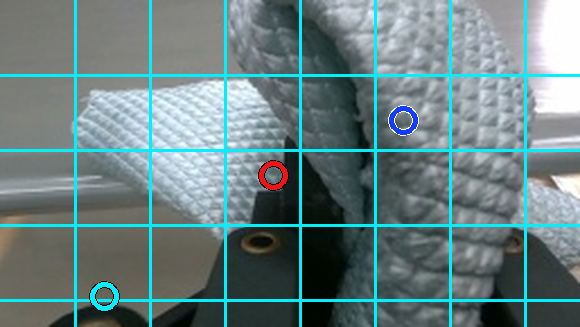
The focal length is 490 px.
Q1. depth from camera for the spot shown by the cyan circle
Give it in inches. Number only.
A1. 13.9

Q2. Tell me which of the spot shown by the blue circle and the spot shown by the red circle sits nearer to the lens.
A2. spot shown by the blue circle

